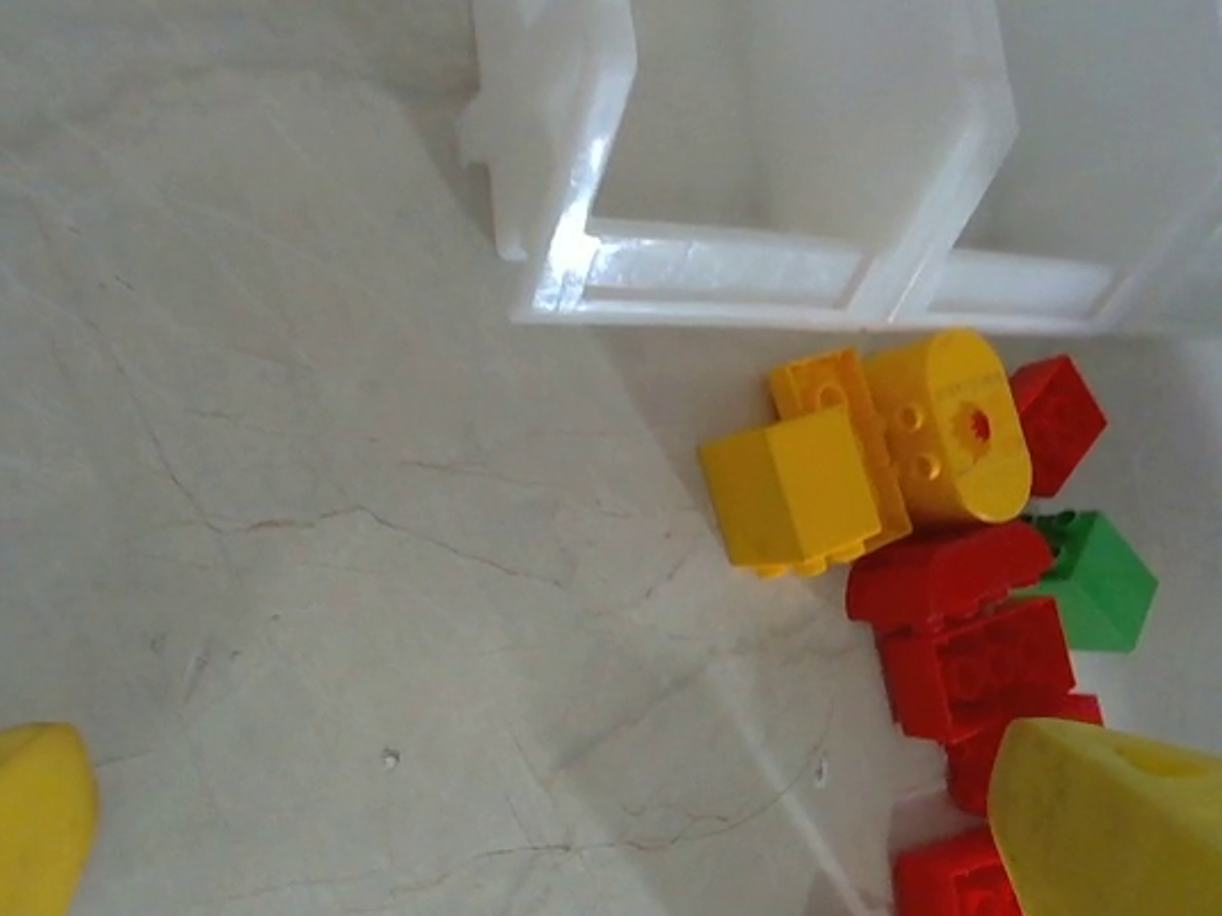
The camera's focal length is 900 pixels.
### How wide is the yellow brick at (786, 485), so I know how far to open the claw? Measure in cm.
4.3cm

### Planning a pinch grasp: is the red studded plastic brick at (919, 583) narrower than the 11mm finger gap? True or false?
false

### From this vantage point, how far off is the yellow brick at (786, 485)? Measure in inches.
9.6in

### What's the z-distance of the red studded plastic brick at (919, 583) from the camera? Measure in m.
0.266m

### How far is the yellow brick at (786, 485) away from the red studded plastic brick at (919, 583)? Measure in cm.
5.9cm

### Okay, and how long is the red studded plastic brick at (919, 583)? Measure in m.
0.067m

